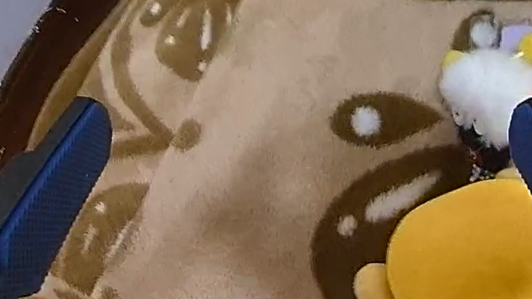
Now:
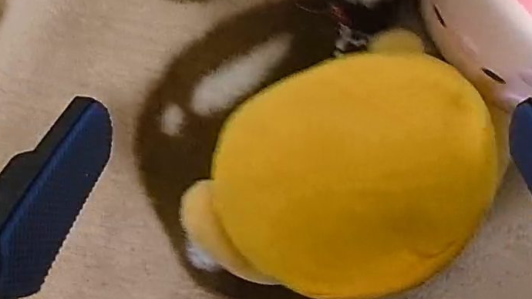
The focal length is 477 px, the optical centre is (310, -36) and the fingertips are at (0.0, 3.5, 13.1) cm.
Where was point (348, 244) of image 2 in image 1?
[474, 295]
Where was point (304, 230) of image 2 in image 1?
[446, 285]
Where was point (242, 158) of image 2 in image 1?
[407, 241]
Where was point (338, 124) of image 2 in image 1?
[475, 219]
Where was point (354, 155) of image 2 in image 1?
[483, 237]
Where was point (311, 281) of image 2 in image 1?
out of view
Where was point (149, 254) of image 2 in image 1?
out of view
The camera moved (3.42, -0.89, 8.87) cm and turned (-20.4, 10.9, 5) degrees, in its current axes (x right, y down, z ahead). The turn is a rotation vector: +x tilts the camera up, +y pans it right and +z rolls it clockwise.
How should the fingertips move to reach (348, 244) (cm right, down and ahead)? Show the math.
Match in image 1: (474, 295)
Lens distortion: too large to triangulate
Depth ≈ 11.6 cm
Right of the camera ≈ 1.0 cm
Down from the camera ≈ 7.8 cm
Offset = (right, down, depth) - fingertips = (1.0, 7.8, 11.6) - (0.0, 3.5, 13.1) = (1.0, 4.3, -1.5) cm
Between the fingers? no
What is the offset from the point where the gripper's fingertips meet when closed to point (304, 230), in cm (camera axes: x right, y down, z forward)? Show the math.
Match in image 1: (446, 285)
Lens distortion: too large to triangulate
Depth ≈ 11.9 cm
Right of the camera ≈ -0.2 cm
Down from the camera ≈ 7.5 cm
Offset = (right, down, depth) - fingertips = (-0.2, 7.5, 11.9) - (0.0, 3.5, 13.1) = (-0.2, 4.0, -1.2) cm
Between the fingers? no
